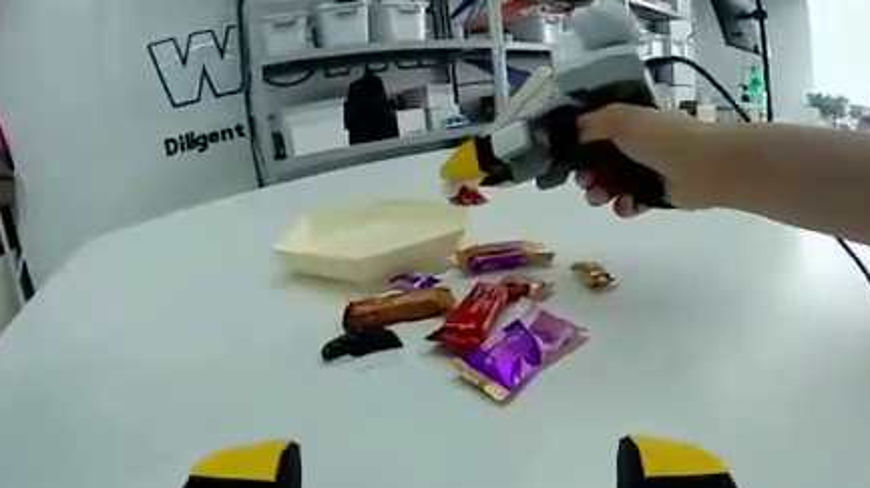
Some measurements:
Is the purple packet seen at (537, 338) too wide to fit in a gripper that opens to 6.7 centimeters?
[A] Yes
[B] No
=> [B] No
The purple packet is fixed in place; which horizontal direction should the shallow yellow tray seen at (386, 231) be shifted to reach it?
[A] left
[B] right
=> [B] right
In the image, is the purple packet up or down from the shallow yellow tray seen at (386, 231)?
[A] up
[B] down
=> [B] down
Would carrying the purple packet to the shallow yellow tray seen at (386, 231) move it farther from the camera or closer to the camera?
[A] closer
[B] farther
=> [B] farther
